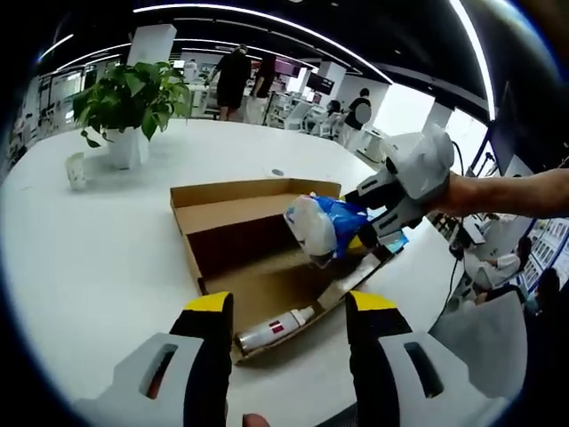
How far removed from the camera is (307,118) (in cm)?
307.8

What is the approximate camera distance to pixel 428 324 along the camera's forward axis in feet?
0.928

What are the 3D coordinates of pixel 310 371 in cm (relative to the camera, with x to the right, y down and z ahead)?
(2.7, 21.7, 18.7)

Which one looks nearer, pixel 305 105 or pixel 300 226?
pixel 300 226

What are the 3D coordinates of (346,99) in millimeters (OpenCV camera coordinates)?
(2037, -4177, 5844)

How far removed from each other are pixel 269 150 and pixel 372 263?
59.7 cm

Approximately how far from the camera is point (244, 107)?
8.428 feet

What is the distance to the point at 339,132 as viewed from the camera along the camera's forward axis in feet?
12.189

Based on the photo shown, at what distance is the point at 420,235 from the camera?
0.593 m

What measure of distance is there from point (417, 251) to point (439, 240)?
27.2 cm

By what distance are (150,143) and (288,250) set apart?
0.628 m

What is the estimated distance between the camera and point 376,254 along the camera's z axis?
1.034 ft

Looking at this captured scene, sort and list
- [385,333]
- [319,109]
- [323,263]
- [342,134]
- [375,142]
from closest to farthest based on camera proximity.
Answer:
[385,333] < [323,263] < [319,109] < [342,134] < [375,142]

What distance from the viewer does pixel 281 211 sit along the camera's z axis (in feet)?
1.006

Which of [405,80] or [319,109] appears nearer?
[319,109]

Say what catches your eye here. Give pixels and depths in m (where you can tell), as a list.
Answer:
- open brown cardboard shoe box (258, 236): 0.288 m
- white counter (98, 232)

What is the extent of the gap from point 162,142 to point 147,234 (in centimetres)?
46.2

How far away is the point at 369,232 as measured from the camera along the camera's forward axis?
0.713 ft
